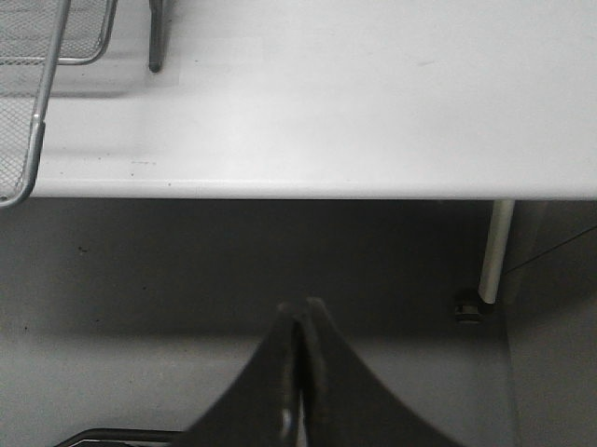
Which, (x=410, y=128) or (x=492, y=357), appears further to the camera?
(x=492, y=357)

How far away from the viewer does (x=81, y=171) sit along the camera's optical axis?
383 mm

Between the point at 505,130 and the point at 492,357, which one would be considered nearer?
the point at 505,130

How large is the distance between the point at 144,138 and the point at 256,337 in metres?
0.81

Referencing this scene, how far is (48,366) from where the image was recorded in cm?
109.7

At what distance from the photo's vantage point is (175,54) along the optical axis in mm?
422

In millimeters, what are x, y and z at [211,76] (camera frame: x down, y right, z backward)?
(-122, -76, -414)

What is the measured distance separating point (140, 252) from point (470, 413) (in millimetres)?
875

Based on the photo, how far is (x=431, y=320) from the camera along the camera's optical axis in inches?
43.71

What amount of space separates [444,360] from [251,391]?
111.2cm

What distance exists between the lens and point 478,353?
1.08m

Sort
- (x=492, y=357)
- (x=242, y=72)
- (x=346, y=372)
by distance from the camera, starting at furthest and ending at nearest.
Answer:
1. (x=492, y=357)
2. (x=242, y=72)
3. (x=346, y=372)

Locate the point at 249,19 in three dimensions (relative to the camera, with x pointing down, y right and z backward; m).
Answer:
(-0.183, -0.043, -0.435)

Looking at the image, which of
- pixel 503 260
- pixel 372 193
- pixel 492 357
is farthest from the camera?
pixel 492 357

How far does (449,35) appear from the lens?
42.7 cm

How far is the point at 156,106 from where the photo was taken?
0.40 metres

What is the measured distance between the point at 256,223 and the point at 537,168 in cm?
86.9

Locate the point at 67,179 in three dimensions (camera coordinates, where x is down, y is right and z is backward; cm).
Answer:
(-2.8, -18.8, -38.1)

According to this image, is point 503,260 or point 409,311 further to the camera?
point 409,311

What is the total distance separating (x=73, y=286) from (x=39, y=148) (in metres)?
1.01

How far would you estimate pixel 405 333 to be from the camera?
1.10m

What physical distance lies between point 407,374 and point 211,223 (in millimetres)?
607

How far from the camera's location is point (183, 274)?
1164mm
